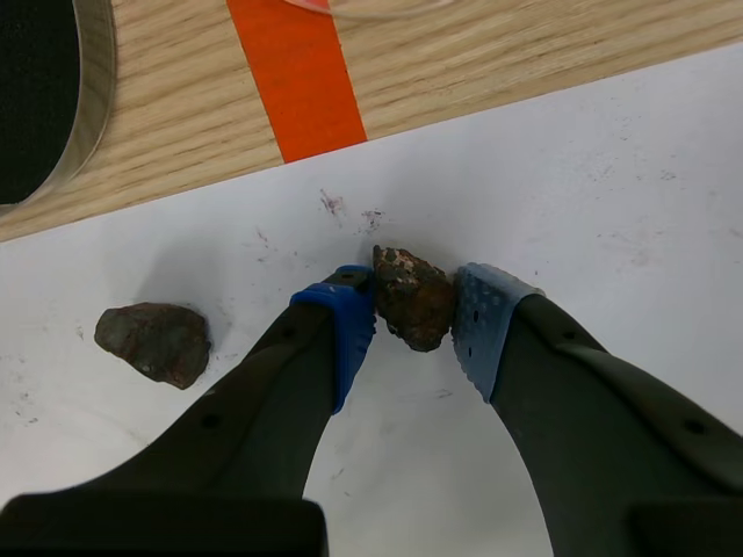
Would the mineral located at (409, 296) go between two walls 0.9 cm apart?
no

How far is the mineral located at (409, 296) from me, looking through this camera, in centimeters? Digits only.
10.7

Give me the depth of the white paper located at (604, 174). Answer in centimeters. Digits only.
10.3

